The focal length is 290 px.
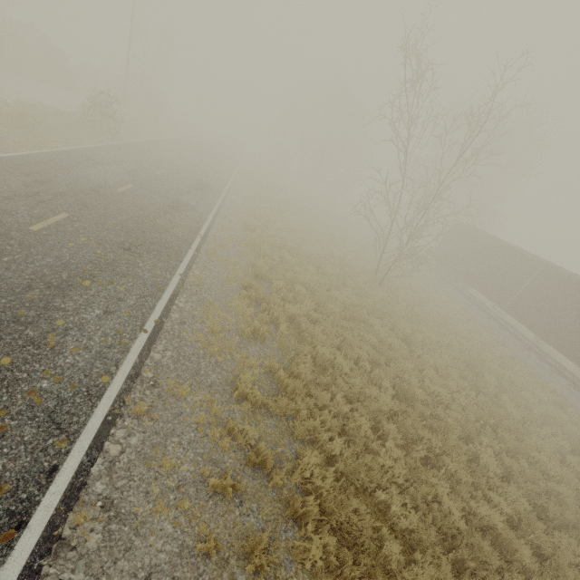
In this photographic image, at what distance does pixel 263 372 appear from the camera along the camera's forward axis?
7094mm

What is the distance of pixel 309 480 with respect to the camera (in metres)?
5.01

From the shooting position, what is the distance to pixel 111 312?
249 inches

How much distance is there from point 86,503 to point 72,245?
6.30 meters

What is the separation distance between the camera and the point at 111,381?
5059mm

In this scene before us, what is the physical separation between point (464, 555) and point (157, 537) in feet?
17.3

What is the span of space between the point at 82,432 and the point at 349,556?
4.44 metres

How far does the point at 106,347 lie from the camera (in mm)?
5555

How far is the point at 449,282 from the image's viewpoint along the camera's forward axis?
25.6 metres

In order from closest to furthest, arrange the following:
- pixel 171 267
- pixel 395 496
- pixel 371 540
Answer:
pixel 371 540, pixel 395 496, pixel 171 267

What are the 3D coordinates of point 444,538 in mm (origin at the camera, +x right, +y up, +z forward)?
(3018, -4859, 5664)

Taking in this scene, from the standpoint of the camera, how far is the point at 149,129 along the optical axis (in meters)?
28.8

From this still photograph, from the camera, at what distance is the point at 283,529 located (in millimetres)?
4445

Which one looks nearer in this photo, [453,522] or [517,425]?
[453,522]

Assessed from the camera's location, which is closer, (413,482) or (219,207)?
(413,482)

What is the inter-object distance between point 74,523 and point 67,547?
0.72ft

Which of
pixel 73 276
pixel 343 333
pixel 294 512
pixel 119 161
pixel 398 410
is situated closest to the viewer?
pixel 294 512

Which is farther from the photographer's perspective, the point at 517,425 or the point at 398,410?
the point at 517,425

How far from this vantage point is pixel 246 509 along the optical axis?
14.6 feet

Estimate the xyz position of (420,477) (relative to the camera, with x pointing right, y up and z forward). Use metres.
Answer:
(2.80, -4.00, 6.20)

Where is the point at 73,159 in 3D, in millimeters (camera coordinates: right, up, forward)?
(-9561, 5753, 12828)

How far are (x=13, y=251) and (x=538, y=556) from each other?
1326cm
